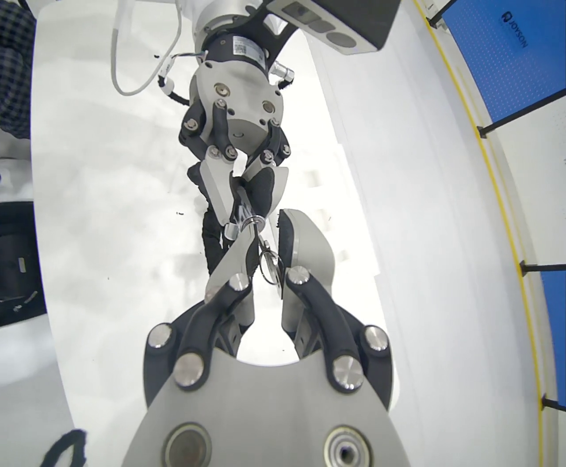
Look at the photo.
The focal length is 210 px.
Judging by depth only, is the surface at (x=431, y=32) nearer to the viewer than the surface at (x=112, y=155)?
no
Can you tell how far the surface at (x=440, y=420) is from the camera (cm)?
124.0 centimeters
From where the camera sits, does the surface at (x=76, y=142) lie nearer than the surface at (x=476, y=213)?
yes
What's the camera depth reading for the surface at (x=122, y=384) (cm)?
30.1 centimeters
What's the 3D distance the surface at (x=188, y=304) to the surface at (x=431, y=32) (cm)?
343.0 centimeters
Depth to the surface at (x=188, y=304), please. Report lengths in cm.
35.5 centimeters
